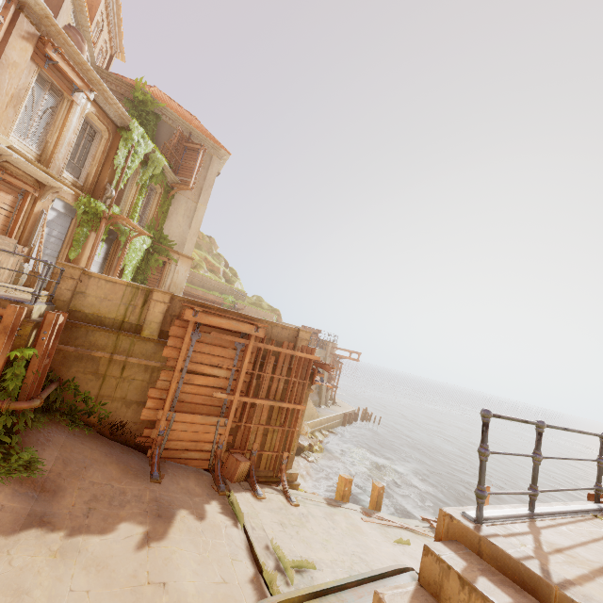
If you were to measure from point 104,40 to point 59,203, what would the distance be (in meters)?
13.7

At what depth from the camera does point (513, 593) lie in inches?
85.0

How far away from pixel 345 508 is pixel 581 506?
8935 millimetres

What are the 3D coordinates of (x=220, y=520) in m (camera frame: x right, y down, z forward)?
(-1.90, 5.16, 7.10)

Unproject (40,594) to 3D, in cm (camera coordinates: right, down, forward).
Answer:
(-368, 411, 424)

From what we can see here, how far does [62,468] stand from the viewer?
6.62m

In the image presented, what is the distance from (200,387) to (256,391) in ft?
6.57

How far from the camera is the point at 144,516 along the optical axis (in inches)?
250

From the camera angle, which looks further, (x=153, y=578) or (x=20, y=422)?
(x=20, y=422)

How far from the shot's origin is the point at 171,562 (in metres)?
5.47

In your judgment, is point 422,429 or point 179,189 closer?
point 179,189

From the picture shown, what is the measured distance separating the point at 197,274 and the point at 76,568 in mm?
25051

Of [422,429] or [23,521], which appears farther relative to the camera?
[422,429]

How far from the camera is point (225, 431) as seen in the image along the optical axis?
971cm

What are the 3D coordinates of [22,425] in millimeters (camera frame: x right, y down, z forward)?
(-5968, 2647, 6441)

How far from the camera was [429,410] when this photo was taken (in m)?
78.1

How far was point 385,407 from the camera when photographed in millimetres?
62938

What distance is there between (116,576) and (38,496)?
2362 mm

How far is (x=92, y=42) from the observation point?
15750mm

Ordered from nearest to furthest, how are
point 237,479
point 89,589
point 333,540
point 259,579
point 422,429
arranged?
point 89,589, point 259,579, point 333,540, point 237,479, point 422,429

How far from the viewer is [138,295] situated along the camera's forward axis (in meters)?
9.08

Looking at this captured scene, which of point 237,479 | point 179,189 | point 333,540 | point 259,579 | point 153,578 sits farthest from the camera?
point 179,189

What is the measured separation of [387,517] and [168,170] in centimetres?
2159
